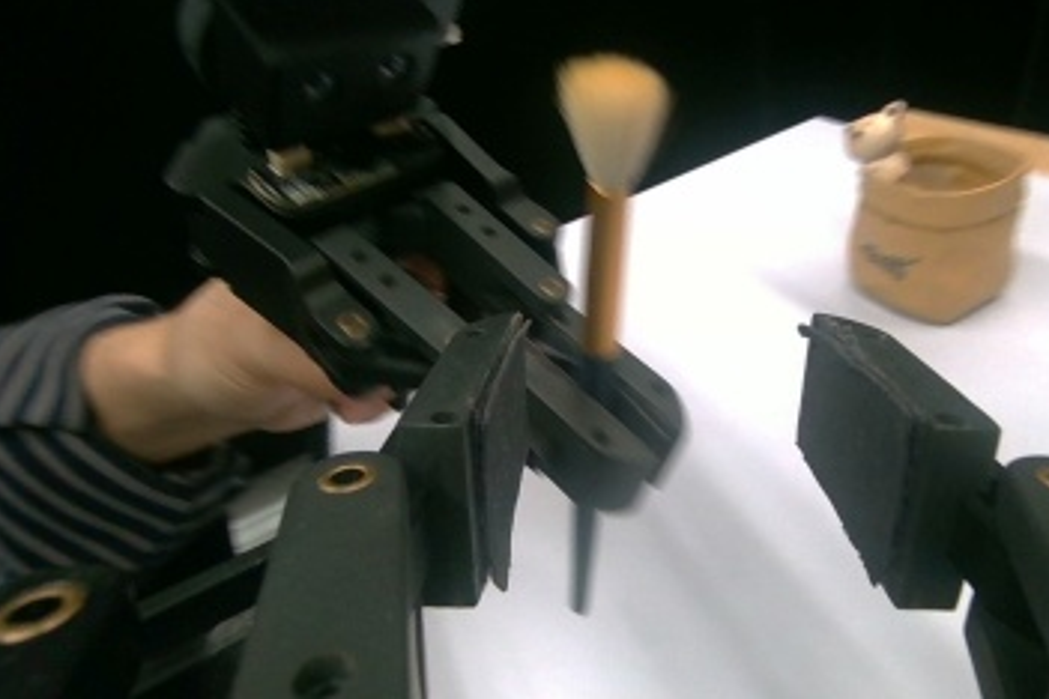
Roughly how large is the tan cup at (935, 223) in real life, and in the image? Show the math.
True size ≈ 10.2 cm
Edge pixels: (917, 319), (953, 137)
Size in the image = √((953 - 917)² + (319 - 137)²) = 186 px
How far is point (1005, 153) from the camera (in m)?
0.323
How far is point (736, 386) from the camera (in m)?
0.337
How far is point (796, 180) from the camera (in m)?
0.518
